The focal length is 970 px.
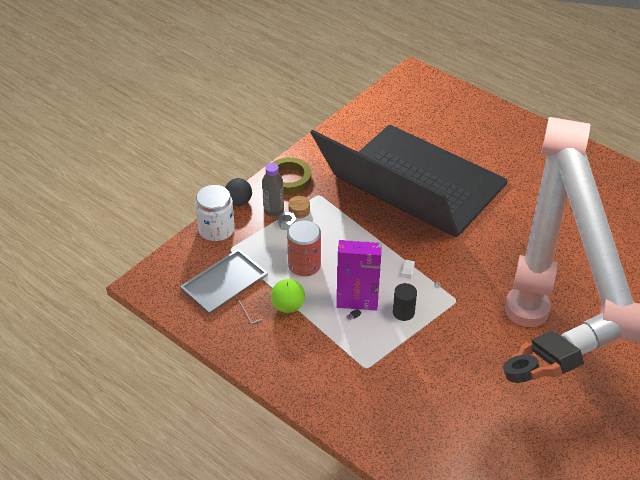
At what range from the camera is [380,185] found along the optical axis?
7.357ft

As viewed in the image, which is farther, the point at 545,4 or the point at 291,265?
the point at 545,4

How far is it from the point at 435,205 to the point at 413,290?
209 millimetres

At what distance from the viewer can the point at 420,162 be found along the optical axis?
2.417 m

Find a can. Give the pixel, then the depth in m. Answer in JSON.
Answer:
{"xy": [304, 248], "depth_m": 2.092}

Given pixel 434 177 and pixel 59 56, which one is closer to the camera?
pixel 434 177

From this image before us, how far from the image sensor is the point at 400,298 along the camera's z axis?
79.90 inches

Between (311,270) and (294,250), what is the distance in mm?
72

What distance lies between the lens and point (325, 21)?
4.259m

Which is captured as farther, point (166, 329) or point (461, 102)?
point (461, 102)

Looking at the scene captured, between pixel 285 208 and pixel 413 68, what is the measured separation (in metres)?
0.660

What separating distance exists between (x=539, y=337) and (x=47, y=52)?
9.629 feet

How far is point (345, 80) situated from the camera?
12.994ft

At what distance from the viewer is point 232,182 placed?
2.286m

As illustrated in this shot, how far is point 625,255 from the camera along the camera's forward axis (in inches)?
87.13

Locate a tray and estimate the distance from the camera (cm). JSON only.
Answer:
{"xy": [223, 281], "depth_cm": 214.8}

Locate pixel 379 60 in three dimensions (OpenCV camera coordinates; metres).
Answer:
(0.249, -0.750, 4.058)

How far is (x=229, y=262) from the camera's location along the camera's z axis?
218.8 centimetres

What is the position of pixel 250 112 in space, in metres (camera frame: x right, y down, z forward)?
(-0.273, -0.501, 3.814)
